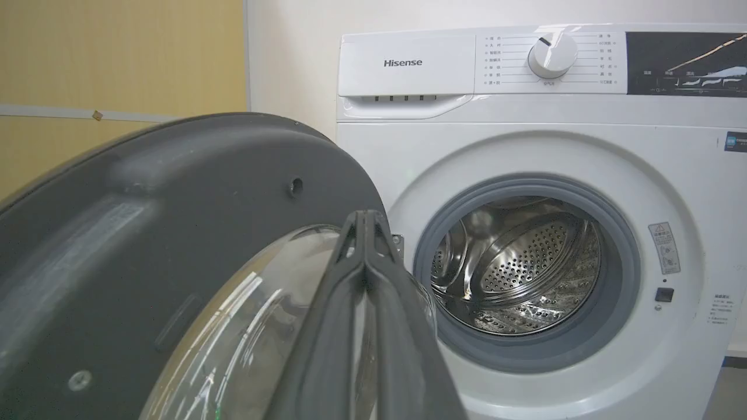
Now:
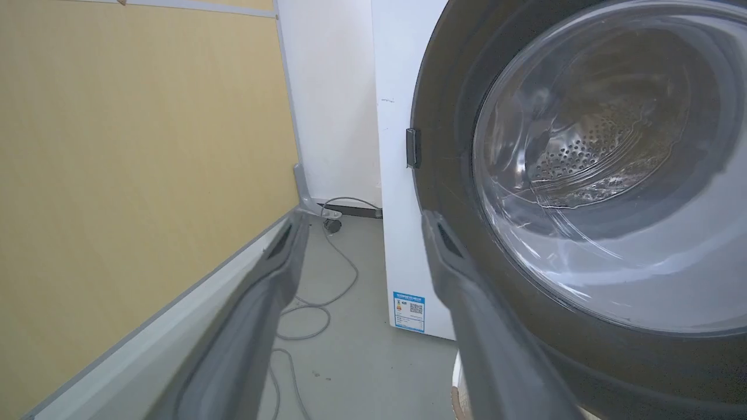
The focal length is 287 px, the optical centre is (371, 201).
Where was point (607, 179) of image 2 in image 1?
[543, 297]
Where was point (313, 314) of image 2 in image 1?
out of view
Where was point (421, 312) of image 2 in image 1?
out of view
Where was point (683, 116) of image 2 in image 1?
[597, 244]
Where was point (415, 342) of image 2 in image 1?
out of view
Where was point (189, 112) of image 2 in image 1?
hidden
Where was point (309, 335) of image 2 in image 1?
out of view
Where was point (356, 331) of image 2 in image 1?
out of view
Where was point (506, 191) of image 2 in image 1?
[457, 302]
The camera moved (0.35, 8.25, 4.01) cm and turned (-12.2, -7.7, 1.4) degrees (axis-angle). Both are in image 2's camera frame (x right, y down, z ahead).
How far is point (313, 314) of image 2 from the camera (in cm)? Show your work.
Same point in image 1: out of view, so can't triangulate
Estimated depth ≈ 78.2 cm
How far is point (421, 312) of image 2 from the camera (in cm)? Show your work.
Same point in image 1: out of view, so can't triangulate
Estimated depth ≈ 62.5 cm
